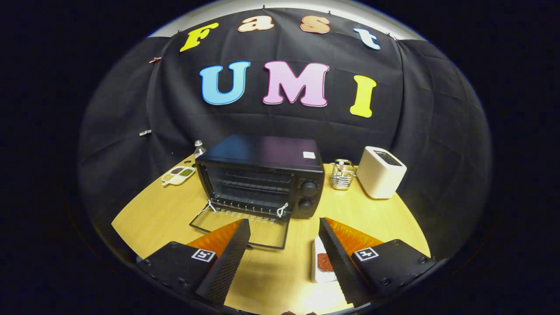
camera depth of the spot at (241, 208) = 38 cm
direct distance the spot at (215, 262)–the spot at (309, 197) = 30 cm
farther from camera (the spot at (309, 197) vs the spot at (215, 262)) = the spot at (309, 197)
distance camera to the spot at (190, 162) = 67 cm
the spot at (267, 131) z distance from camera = 81 cm
